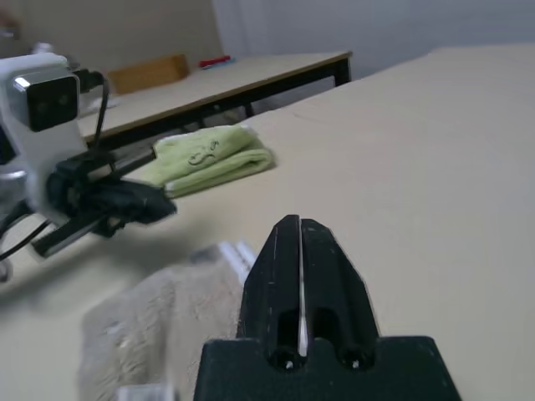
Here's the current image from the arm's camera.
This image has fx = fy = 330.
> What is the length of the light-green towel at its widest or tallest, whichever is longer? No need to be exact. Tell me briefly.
Maybe 175 mm.
